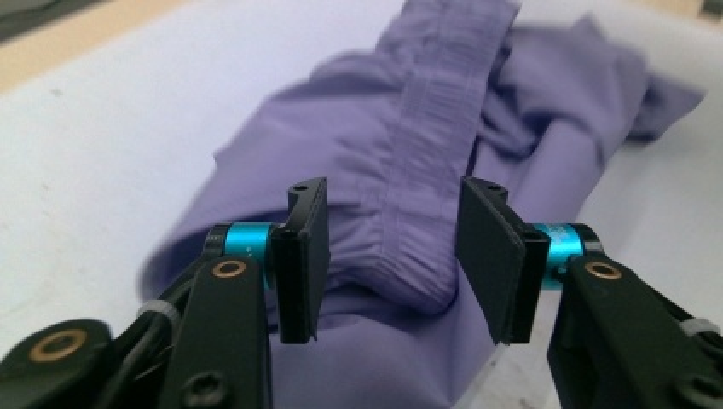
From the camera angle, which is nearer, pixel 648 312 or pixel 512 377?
pixel 648 312

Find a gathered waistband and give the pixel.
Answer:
(435,145)

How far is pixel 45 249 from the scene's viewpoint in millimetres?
175

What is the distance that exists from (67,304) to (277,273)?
0.139 m

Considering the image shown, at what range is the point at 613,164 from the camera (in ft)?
0.742

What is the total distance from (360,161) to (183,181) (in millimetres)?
98

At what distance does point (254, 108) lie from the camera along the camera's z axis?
237 mm

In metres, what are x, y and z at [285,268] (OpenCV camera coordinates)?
(-0.017, 0.014, 0.081)

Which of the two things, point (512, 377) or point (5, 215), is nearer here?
point (512, 377)

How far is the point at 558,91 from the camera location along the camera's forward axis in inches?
8.27

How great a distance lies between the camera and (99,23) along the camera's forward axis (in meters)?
0.299

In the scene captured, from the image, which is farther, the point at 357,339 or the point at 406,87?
the point at 406,87

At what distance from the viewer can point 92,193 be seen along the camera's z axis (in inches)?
7.65

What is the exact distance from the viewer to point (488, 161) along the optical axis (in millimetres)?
208

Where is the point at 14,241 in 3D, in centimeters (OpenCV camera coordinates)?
(-16.7, 1.8, 17.7)

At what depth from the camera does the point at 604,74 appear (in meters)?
0.213

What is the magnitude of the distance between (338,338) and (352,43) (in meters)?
0.226

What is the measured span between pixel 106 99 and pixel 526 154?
261 mm
